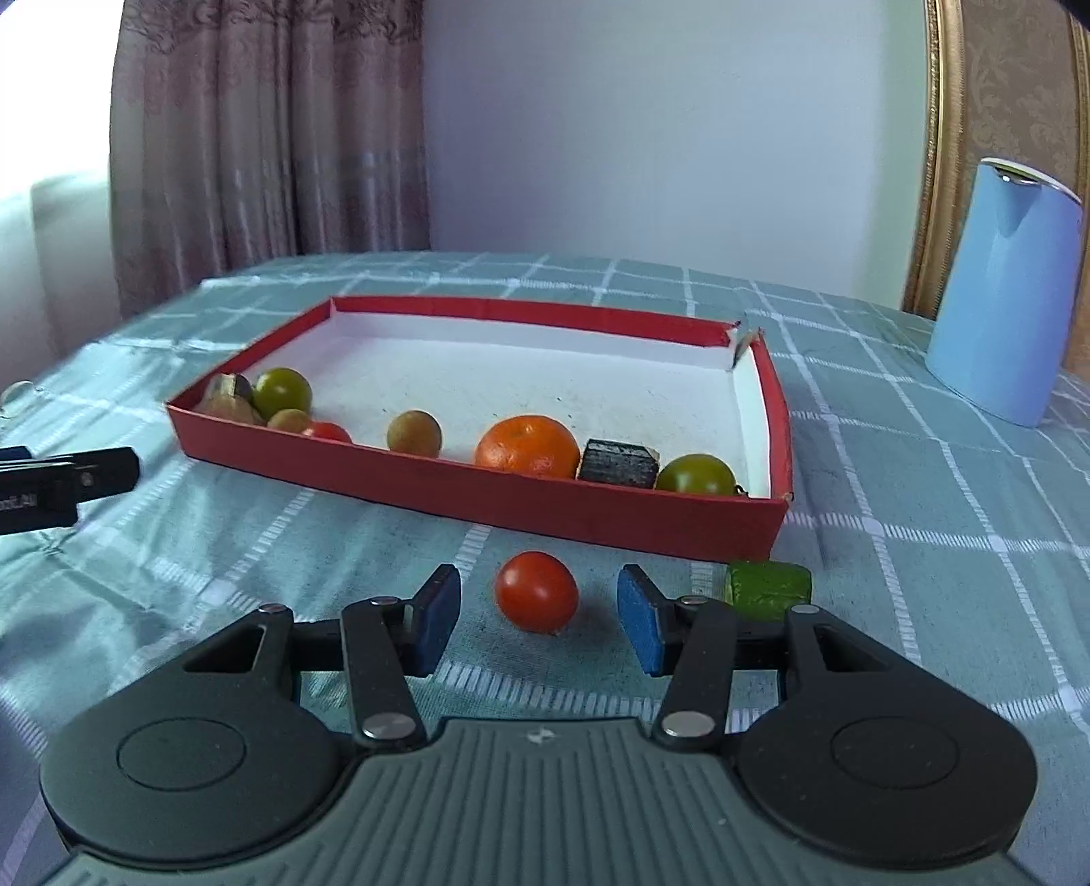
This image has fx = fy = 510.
Input: With the green chunk as reference, answer right or left: where is the red tomato seen at column 537, row 591 in the image?
Output: left
Input: The shallow red box seen at column 477, row 488 stays where it is. Does the green chunk need to be moved left or right to reach it?
Output: left
Input: Is the width of the red tomato seen at column 537, row 591 too great for fingers that open to 40 mm? Reply YES or NO.
Output: NO.
